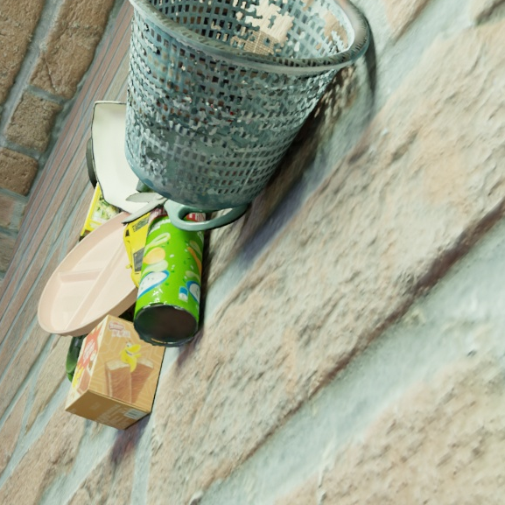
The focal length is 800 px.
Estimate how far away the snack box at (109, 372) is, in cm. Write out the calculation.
Endpoints: (130, 321), (101, 423)
True span ≈ 12.3 cm
Span in pixels = √((130 - 101)² + (423 - 321)²) = 106 px
Depth = focal length × true span / span in pixels = 800 × 12.3 / 106 = 92.8 cm
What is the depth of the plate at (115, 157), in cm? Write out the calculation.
Endpoints: (105, 101), (126, 211)
True span ≈ 16.4 cm
Span in pixels = √((126 - 105)² + (211 - 101)²) = 112 px
Depth = focal length × true span / span in pixels = 800 × 16.4 / 112 = 117.1 cm
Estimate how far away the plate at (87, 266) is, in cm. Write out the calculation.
Endpoints: (126, 213), (44, 330)
True span ≈ 19.8 cm
Span in pixels = √((126 - 44)² + (330 - 213)²) = 143 px
Depth = focal length × true span / span in pixels = 800 × 19.8 / 143 = 110.8 cm
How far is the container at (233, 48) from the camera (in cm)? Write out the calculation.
Endpoints: (154, 53), (287, 53)
True span ≈ 15.2 cm
Span in pixels = 287 - 154 = 133 px
Depth = focal length × true span / span in pixels = 800 × 15.2 / 133 = 91.4 cm
